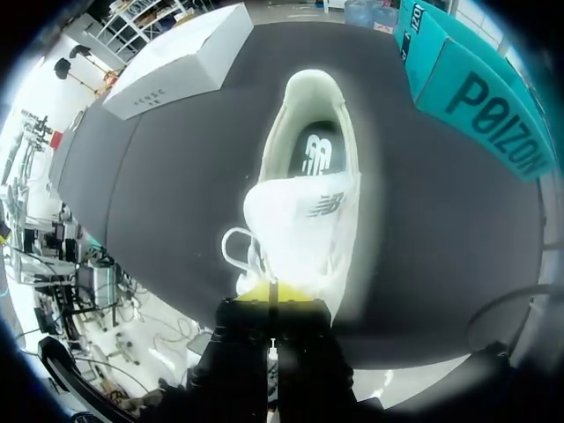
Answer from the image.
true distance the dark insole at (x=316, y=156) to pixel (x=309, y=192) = 8.4 centimeters.
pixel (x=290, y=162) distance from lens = 19.3 centimeters.
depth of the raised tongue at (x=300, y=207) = 11.5 centimeters.
